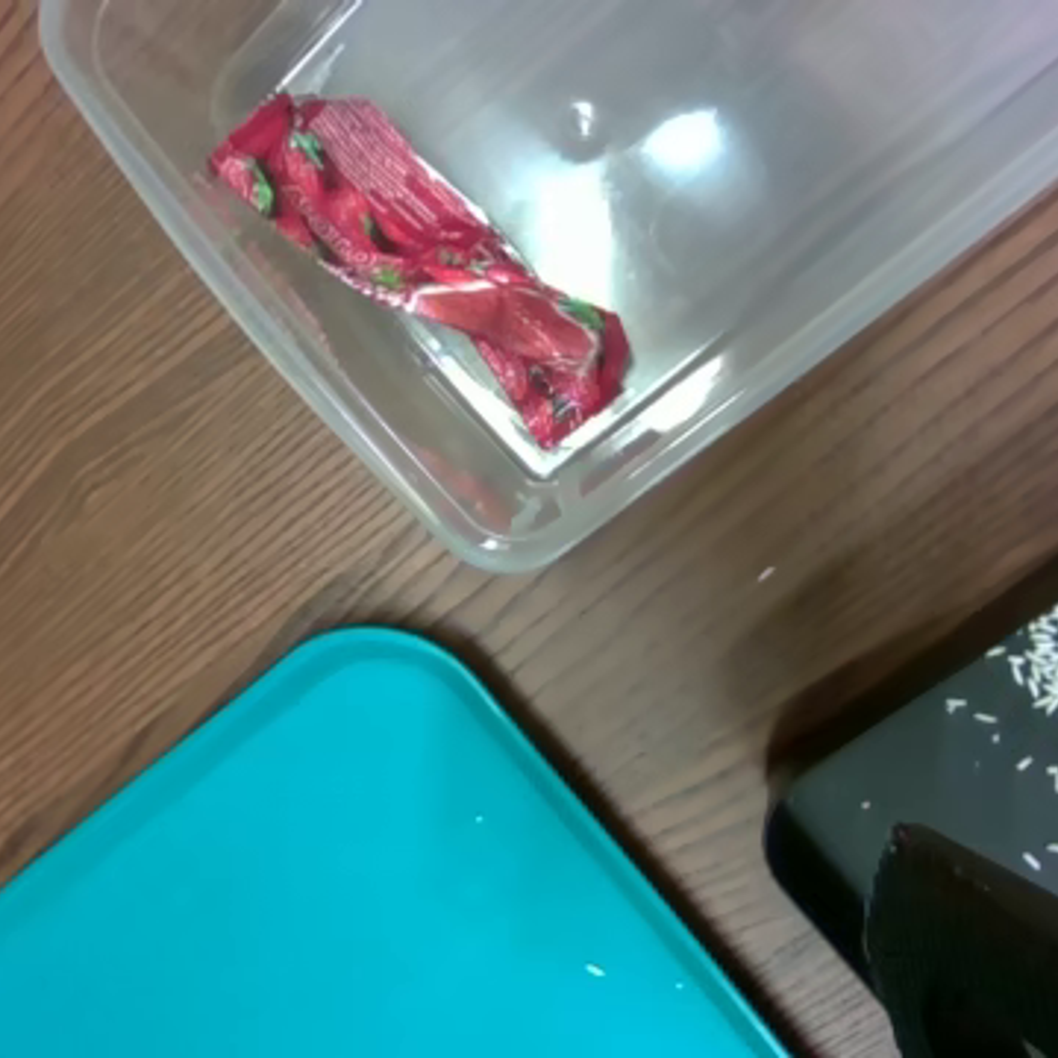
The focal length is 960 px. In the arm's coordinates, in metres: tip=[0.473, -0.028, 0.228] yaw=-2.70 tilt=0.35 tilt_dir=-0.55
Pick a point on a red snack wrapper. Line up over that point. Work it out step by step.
Red snack wrapper: pixel (315, 160)
Spot straight below the gripper: (550, 536)
Gap right in the picture ≈ -0.066 m
Gap up in the picture ≈ 0.114 m
Picture right, in the arm's axes = (cos(yaw), sin(yaw)) = (cos(-2.70), sin(-2.70)) = (-0.904, -0.427)
Picture up, in the arm's axes = (-sin(yaw), cos(yaw)) = (0.427, -0.904)
Move = gap right * picture right + gap up * picture up = -0.066 * (-0.904, -0.427) + 0.114 * (0.427, -0.904) = (0.108, -0.075) m
Goal = tip + move = (0.473, -0.028) + (0.108, -0.075) = (0.581, -0.103) m
Length of the move = sqrt(0.108^2 + (-0.075)^2) = 0.131 m
Lined up before the move (within 0.02 m)? 0.131 >= 0.02, so no
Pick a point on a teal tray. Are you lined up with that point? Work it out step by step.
Teal tray: pixel (348, 891)
Spot straight below the gripper: (550, 536)
Gap right in the picture ≈ -0.071 m
Gap up in the picture ≈ -0.136 m
Picture right, in the arm's axes = (cos(yaw), sin(yaw)) = (cos(-2.70), sin(-2.70)) = (-0.904, -0.427)
Picture up, in the arm's axes = (-sin(yaw), cos(yaw)) = (0.427, -0.904)
Move = gap right * picture right + gap up * picture up = -0.071 * (-0.904, -0.427) + (-0.136) * (0.427, -0.904) = (0.006, 0.153) m
Goal = tip + move = (0.473, -0.028) + (0.006, 0.153) = (0.479, 0.125) m
Length of the move = sqrt(0.006^2 + 0.153^2) = 0.153 m
Lined up (within 0.02 m)? 0.153 >= 0.02, so no
